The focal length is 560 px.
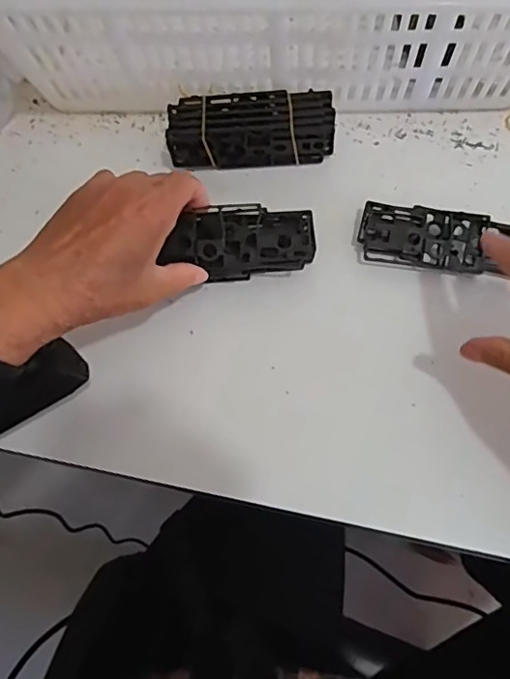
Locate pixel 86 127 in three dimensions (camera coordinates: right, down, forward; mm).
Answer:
(-147, -188, 484)

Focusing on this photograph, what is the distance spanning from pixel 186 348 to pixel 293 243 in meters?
0.105

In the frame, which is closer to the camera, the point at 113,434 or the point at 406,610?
the point at 113,434

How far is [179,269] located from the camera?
14.37 inches

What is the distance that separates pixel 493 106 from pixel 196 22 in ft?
0.840

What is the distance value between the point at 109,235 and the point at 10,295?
0.197 feet

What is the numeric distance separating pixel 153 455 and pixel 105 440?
0.032m

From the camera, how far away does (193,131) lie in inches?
16.56

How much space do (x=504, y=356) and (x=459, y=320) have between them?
9.9cm

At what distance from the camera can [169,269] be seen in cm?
35.8

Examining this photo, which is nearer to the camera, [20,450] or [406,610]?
[20,450]

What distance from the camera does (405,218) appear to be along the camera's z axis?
0.405 m

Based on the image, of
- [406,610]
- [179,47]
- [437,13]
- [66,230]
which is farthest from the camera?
[406,610]

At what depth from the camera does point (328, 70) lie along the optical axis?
0.410 m

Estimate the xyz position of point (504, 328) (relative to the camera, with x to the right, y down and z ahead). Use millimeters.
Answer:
(177, -9, 387)

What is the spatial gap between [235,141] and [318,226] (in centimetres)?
9.5

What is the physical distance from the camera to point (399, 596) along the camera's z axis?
926 millimetres

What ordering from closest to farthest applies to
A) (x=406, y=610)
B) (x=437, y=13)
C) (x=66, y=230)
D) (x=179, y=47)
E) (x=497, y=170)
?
(x=66, y=230) → (x=437, y=13) → (x=179, y=47) → (x=497, y=170) → (x=406, y=610)

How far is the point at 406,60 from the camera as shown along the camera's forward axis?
0.396 m

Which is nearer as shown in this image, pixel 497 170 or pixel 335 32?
pixel 335 32

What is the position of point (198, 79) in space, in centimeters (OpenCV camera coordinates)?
(-4.4, -20.6, 42.8)

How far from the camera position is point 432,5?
0.346 m

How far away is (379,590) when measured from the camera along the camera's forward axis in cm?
93.4
